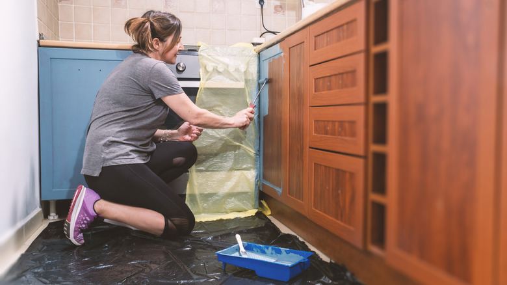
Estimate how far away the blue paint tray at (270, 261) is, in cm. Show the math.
Edges: (215, 252), (309, 266)
Actual span ≈ 32.2 cm
Span in pixels = √((309 − 215)² + (266 − 252)²) = 95 px
Focal length ≈ 380 px
Distance from the camera = focal length × actual span / span in pixels = 380 × 32.2 / 95 = 128.8 cm
